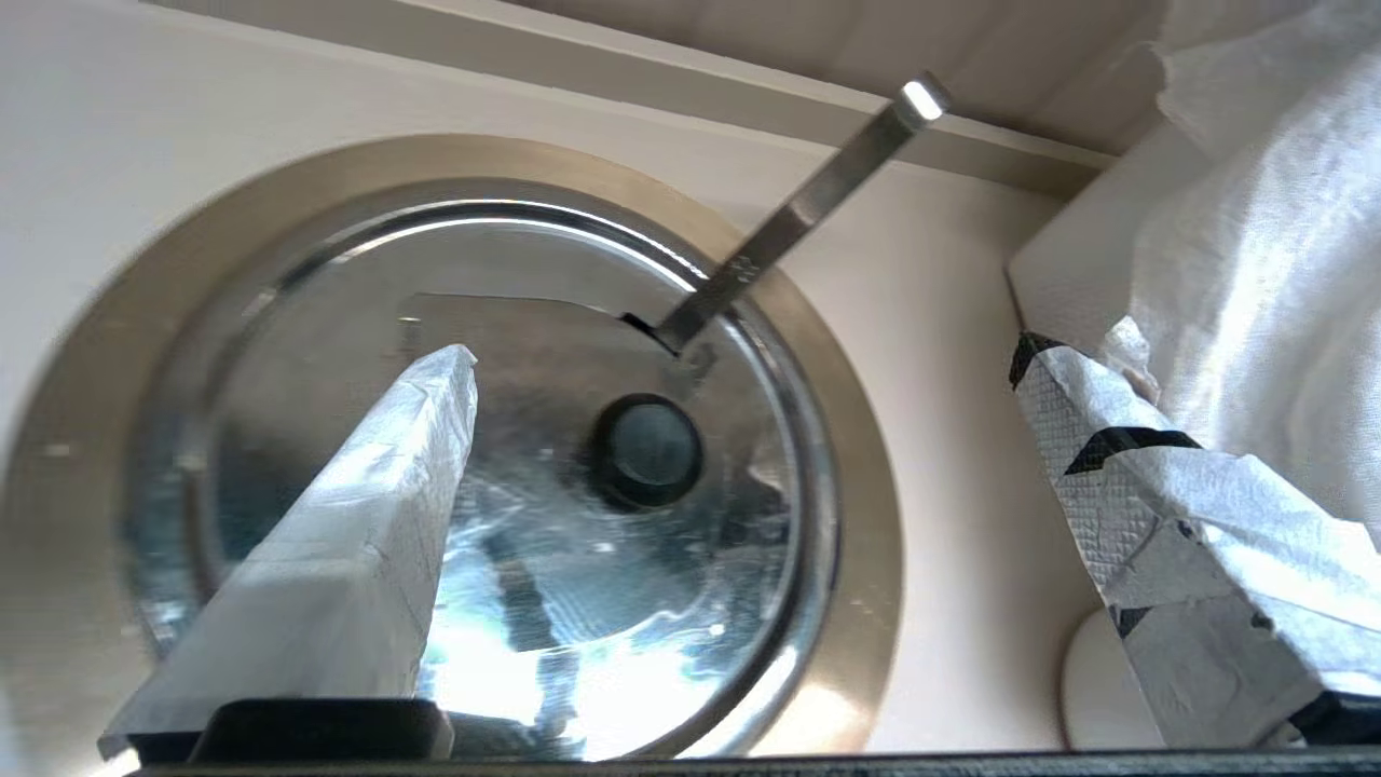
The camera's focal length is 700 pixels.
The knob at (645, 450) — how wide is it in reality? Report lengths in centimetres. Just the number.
4.2
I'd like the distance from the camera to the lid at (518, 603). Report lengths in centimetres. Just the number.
22.7
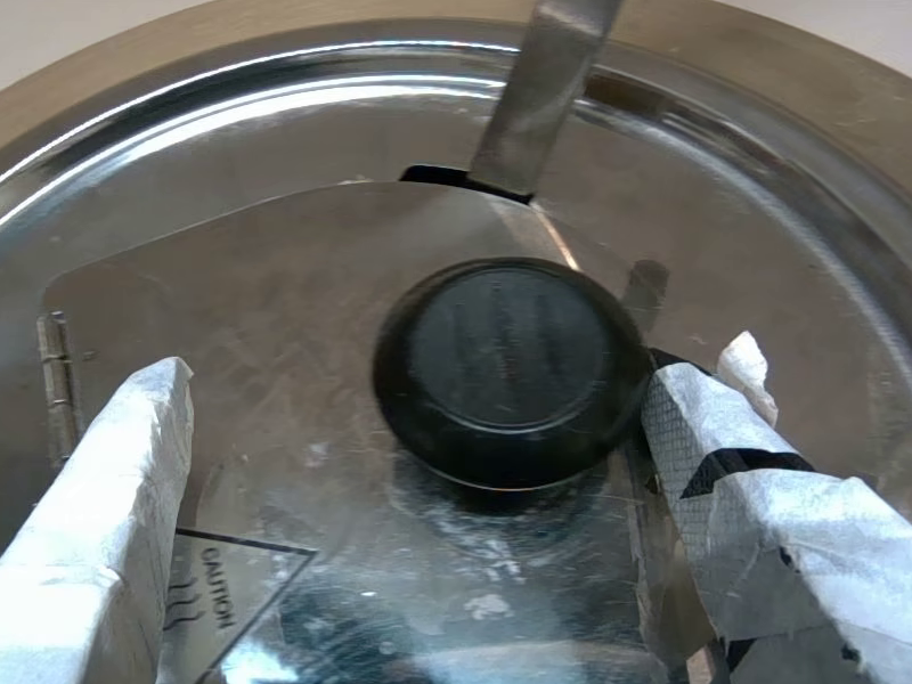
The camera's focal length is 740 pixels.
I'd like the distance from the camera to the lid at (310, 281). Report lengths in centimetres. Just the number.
14.6
